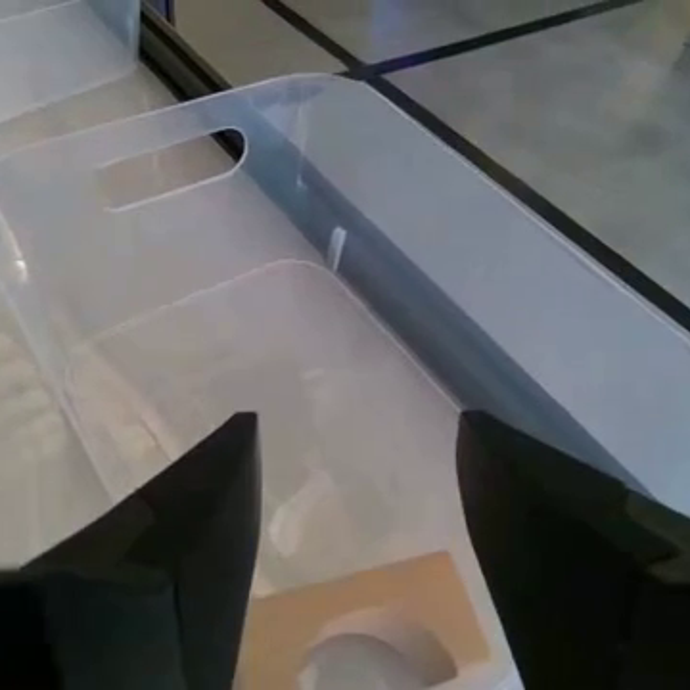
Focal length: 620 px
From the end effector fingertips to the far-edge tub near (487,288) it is 5.2 in.
